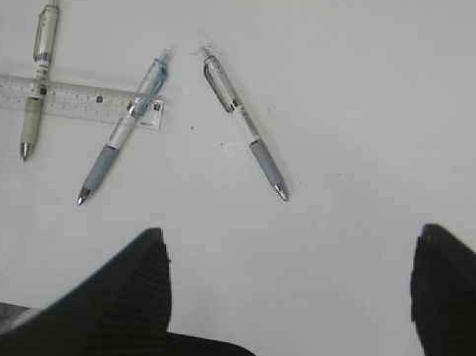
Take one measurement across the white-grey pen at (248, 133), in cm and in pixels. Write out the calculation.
Physical size ~ 15.0 cm
Opposite edges: (201, 49), (286, 200)
Apparent size = sqrt((286 - 201)**2 + (200 - 49)**2) = 173 px
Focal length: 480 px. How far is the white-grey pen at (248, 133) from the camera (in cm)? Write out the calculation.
Distance = focal length * physical size / apparent size = 480 * 15.0 / 173 = 41.6 cm
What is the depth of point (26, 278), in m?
0.412
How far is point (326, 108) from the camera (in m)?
0.405
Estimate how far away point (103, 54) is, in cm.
42.8
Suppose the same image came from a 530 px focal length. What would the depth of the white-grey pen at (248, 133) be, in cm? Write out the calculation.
Distance = focal length * physical size / apparent size = 530 * 15.0 / 173 = 46.0 cm
